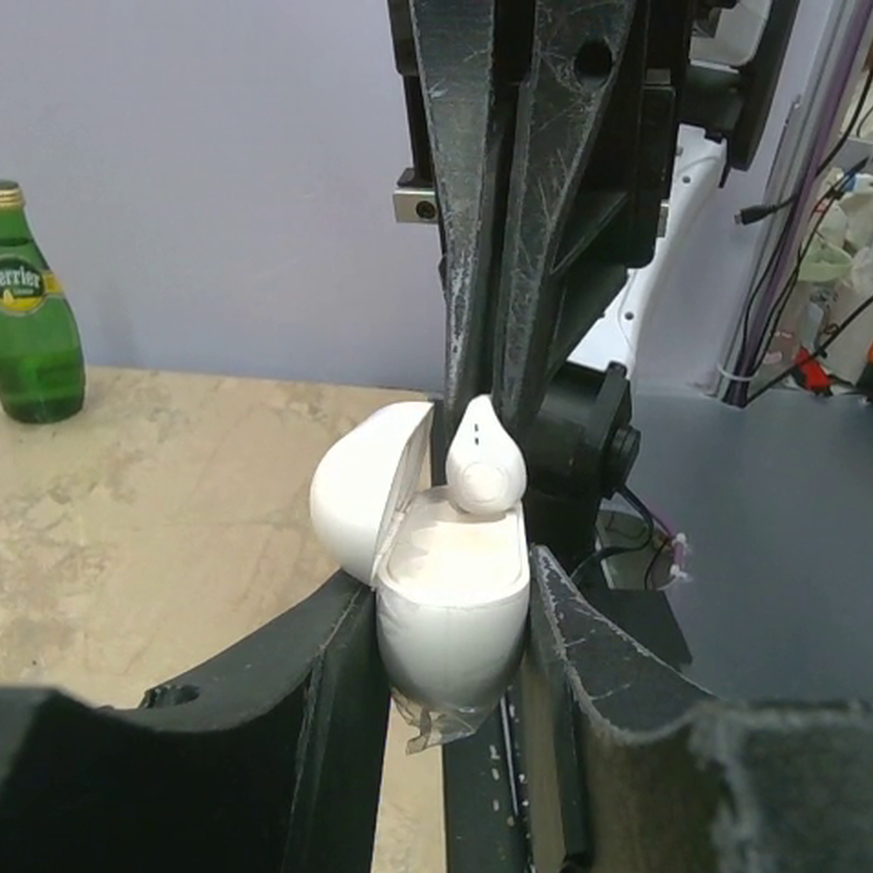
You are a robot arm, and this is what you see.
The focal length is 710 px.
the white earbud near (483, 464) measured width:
0.014 m.
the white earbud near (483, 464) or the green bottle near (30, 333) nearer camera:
The white earbud.
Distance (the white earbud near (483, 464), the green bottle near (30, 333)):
0.549 m.
